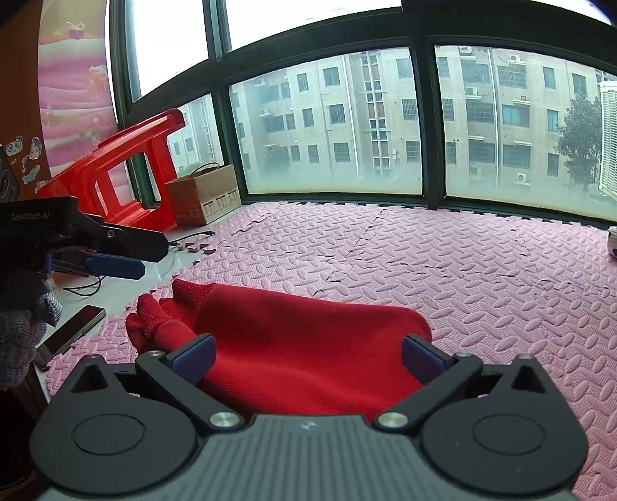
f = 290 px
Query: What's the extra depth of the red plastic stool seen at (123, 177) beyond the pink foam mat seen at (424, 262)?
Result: 26.9 inches
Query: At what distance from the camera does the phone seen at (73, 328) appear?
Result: 14.0 inches
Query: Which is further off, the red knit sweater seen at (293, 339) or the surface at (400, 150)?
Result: the surface at (400, 150)
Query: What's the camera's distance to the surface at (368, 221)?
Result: 22.7 inches
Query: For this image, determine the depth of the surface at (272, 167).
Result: 32.9 inches
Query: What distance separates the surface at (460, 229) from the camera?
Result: 19.0 inches
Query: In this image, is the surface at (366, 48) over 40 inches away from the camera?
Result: no
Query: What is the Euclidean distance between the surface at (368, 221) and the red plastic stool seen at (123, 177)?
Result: 45.0 inches
